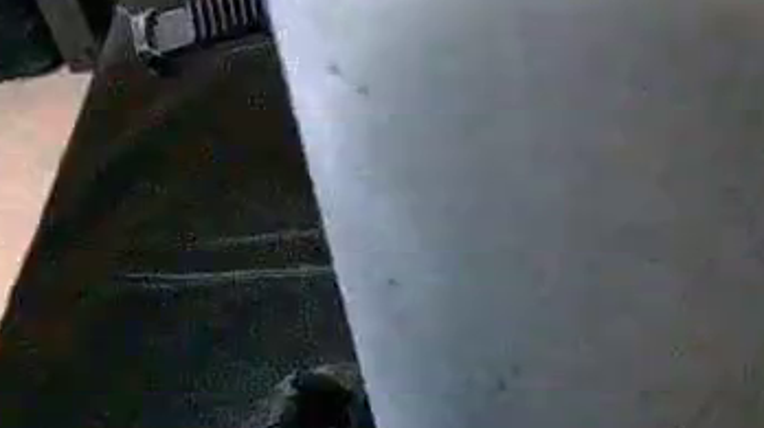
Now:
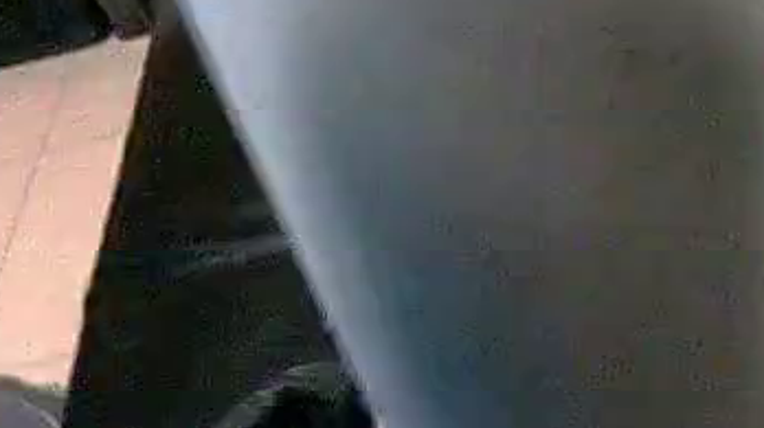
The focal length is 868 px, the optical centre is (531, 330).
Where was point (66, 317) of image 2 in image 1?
out of view
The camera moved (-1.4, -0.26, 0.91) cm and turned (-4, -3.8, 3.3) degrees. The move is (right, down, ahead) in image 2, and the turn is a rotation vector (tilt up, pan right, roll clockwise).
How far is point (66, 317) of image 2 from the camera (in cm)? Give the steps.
In image 1: out of view, so can't triangulate
Depth: about 137.4 cm
